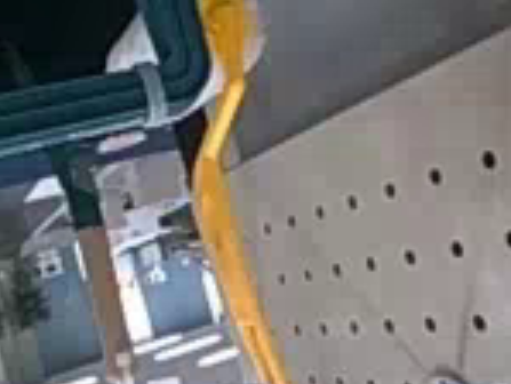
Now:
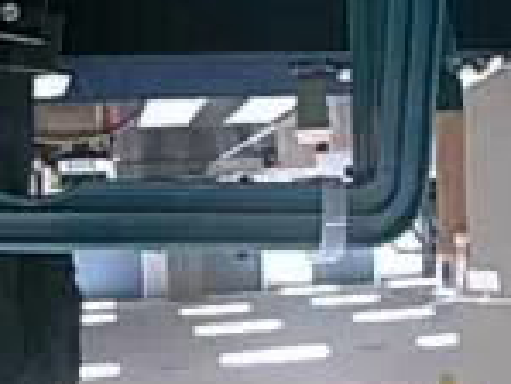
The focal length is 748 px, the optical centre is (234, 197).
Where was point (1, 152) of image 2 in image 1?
out of view
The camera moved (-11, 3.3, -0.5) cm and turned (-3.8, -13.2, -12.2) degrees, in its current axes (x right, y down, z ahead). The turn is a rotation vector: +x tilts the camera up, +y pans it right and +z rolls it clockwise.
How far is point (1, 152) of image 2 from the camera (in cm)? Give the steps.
Same point in image 1: out of view, so can't triangulate
Estimated depth: about 116.9 cm
